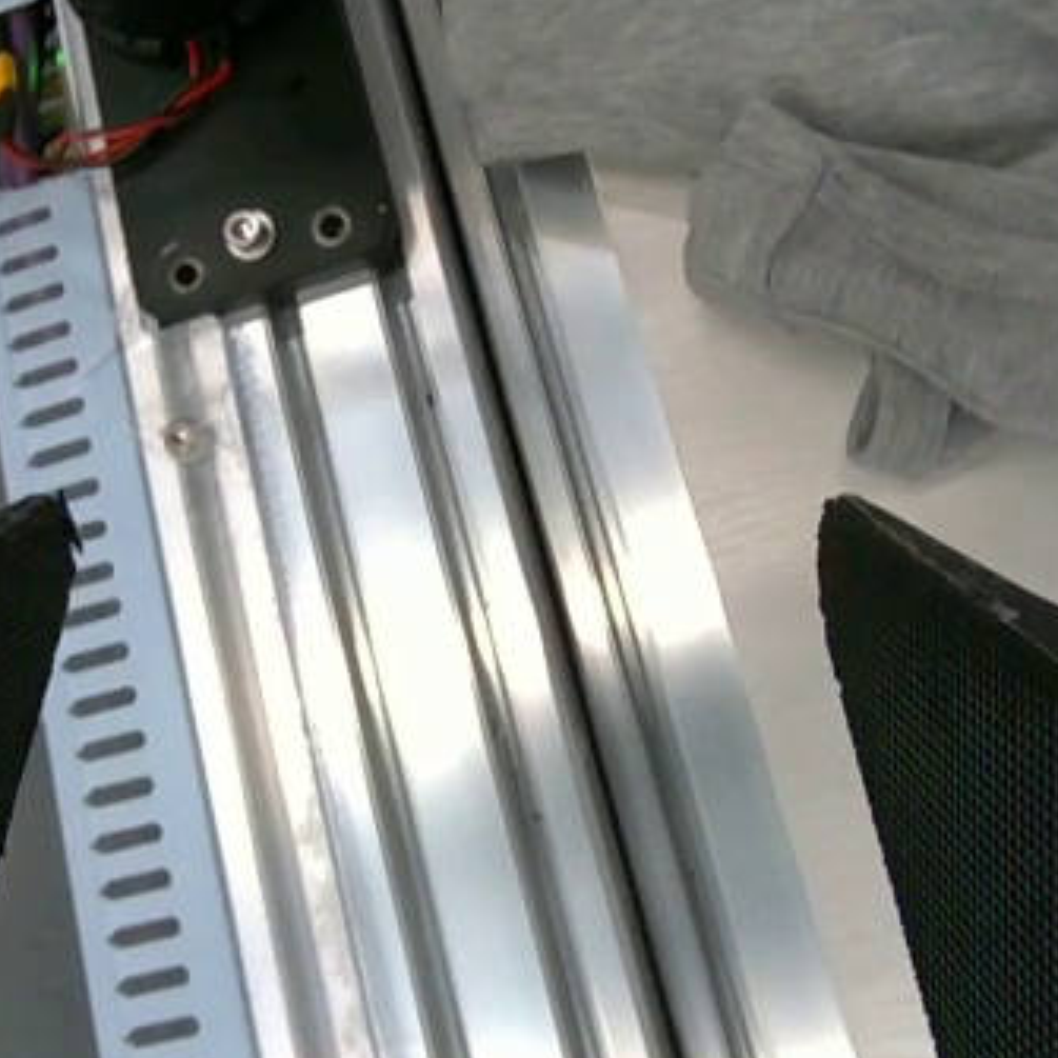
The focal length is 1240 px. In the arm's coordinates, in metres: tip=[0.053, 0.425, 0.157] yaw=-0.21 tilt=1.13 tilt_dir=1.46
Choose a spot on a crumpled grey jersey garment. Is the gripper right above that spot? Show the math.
Crumpled grey jersey garment: at (974, 1)
Going straight down, the gripper lands at: (579, 591)
Gap right in the picture ≈ 0.089 m
Gap up in the picture ≈ 0.115 m
Picture right, in the arm's axes = (cos(yaw), sin(yaw)) = (cos(-0.21), sin(-0.21)) = (0.978, -0.208)
Picture up, in the arm's axes = (-sin(yaw), cos(yaw)) = (0.208, 0.978)
Move = gap right · picture right + gap up · picture up = 0.089 · (0.978, -0.208) + 0.115 · (0.208, 0.978) = (0.111, 0.094) m
Target = tip + move = (0.053, 0.425) + (0.111, 0.094) = (0.164, 0.519) m
Distance to move = √(0.111² + 0.094²) = 0.145 m
Lined up (within 0.02 m)? 0.145 ≥ 0.02, so no
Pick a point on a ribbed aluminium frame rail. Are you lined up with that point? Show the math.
Ribbed aluminium frame rail: at (314, 633)
Going straight down, the gripper lands at: (579, 591)
Gap right in the picture ≈ -0.064 m
Gap up in the picture ≈ -0.010 m
Picture right, in the arm's axes = (cos(yaw), sin(yaw)) = (cos(-0.21), sin(-0.21)) = (0.978, -0.208)
Picture up, in the arm's axes = (-sin(yaw), cos(yaw)) = (0.208, 0.978)
Move = gap right · picture right + gap up · picture up = -0.064 · (0.978, -0.208) + (-0.010) · (0.208, 0.978) = (-0.065, 0.004) m
Target = tip + move = (0.053, 0.425) + (-0.065, 0.004) = (-0.012, 0.429) m
Distance to move = √((-0.065)² + 0.004²) = 0.065 m
Lined up (within 0.02 m)? 0.065 ≥ 0.02, so no
